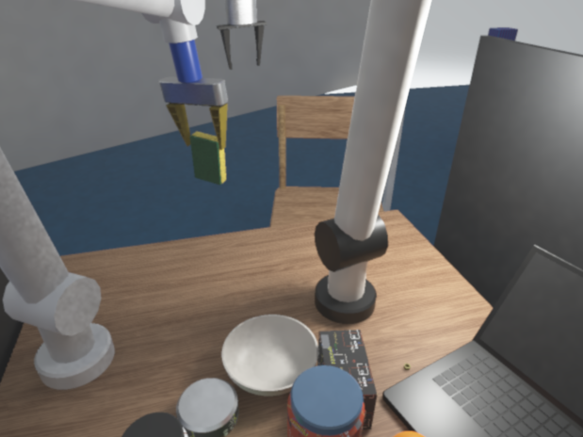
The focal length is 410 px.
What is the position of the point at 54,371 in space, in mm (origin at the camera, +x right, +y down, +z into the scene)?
(-356, 230, 618)

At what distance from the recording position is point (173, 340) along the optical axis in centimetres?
71.6

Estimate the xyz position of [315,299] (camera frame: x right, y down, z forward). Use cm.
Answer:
(4.6, 15.2, 77.3)

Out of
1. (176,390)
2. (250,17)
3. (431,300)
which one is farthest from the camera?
(250,17)

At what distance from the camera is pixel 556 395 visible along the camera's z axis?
0.597 meters

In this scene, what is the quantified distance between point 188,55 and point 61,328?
544mm

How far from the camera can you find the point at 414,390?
2.026 ft

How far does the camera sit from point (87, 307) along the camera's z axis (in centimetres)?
60.9

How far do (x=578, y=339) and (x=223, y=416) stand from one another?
1.684 feet

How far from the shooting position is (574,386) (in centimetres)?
58.2

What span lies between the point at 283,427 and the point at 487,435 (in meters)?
0.279

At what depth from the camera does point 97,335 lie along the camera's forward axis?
2.227 ft

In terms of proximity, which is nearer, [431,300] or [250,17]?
[431,300]

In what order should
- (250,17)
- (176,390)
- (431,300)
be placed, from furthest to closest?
(250,17) → (431,300) → (176,390)

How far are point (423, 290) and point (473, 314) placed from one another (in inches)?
3.97

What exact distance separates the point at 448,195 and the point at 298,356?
0.679 metres

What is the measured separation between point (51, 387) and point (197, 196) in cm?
211.4

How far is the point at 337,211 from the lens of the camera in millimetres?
669

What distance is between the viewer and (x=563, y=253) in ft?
2.593

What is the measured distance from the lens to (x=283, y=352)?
0.688 meters

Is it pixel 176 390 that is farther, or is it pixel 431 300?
pixel 431 300

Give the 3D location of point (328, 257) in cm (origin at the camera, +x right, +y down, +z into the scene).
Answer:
(6.3, 6.7, 70.5)
